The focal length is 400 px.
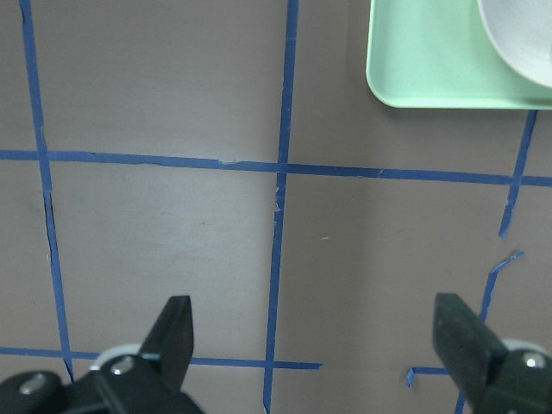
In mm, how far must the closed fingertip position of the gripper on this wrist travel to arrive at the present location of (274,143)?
259

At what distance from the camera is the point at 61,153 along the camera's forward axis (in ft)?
1.31

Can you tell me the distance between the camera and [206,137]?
39.5 centimetres

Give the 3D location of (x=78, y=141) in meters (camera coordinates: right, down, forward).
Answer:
(-0.201, -0.063, 0.395)

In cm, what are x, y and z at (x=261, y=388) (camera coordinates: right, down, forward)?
(-2.6, 22.0, 48.6)

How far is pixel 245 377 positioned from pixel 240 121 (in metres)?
0.30

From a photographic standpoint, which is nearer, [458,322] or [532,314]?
[458,322]

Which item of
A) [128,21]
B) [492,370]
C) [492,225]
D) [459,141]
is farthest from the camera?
[492,225]

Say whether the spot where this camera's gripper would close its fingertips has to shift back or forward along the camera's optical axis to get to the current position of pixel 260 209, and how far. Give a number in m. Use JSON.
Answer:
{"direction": "forward", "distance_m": 0.258}

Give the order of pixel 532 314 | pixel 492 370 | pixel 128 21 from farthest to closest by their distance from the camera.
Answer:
pixel 532 314 → pixel 128 21 → pixel 492 370

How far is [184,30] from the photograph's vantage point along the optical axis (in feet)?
1.20

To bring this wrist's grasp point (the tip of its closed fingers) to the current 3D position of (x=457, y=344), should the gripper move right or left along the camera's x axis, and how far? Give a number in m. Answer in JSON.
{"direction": "right", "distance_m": 0.042}

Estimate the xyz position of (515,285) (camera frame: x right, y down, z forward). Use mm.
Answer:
(257, 89, 446)

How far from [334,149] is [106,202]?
0.780 ft

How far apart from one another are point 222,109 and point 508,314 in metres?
0.39

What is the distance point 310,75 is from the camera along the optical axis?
37.8cm

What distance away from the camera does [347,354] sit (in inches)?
18.59

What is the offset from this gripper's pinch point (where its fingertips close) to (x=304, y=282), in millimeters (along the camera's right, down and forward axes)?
(13, 46, 284)

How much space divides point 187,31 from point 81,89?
0.12m

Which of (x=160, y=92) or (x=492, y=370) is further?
(x=160, y=92)

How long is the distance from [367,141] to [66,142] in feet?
0.97

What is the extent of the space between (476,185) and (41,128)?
43.6 centimetres

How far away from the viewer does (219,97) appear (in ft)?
1.26

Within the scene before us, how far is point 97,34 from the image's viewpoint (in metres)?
0.37

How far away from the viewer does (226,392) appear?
48.7 cm

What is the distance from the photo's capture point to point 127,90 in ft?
1.25

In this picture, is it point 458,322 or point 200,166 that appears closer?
point 458,322
